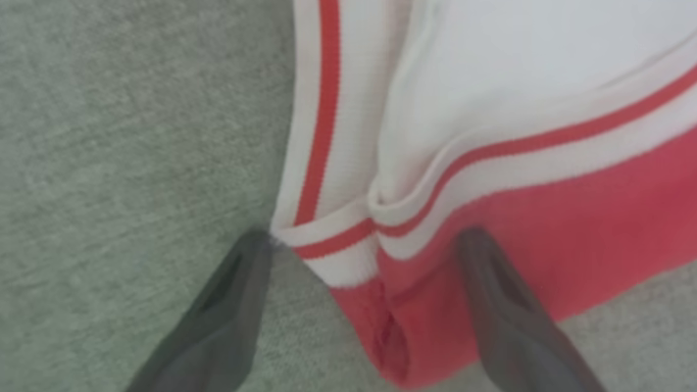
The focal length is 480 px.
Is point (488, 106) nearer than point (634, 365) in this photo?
Yes

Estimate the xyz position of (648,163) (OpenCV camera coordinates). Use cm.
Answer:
(6.7, -0.7, 10.1)

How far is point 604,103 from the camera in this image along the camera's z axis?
95 millimetres

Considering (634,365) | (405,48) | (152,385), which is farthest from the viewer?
(634,365)

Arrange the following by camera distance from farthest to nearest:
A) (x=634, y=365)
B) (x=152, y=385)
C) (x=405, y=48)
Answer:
(x=634, y=365)
(x=405, y=48)
(x=152, y=385)

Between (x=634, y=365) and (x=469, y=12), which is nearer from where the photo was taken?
(x=469, y=12)

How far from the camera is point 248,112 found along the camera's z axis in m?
0.096

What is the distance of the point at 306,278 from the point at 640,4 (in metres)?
0.089

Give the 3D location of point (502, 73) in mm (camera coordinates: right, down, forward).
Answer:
(30, -24, 91)

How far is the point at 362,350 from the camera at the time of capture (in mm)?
109

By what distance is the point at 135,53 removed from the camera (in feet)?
0.302

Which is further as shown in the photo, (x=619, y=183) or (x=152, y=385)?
(x=619, y=183)

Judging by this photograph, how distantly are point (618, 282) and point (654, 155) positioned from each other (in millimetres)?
32

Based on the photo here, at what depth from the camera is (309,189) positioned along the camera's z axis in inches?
3.86

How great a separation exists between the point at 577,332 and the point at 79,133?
0.394ft

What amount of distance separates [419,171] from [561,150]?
0.103 feet

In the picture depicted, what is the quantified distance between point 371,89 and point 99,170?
0.055 m

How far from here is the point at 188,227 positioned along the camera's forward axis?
99 millimetres

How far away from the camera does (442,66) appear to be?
0.090 m

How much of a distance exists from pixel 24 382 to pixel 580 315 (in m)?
0.127

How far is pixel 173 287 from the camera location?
0.102m

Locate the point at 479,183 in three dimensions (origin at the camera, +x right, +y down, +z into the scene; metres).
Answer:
(0.028, -0.003, 0.099)

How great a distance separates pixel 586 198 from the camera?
4.05 inches
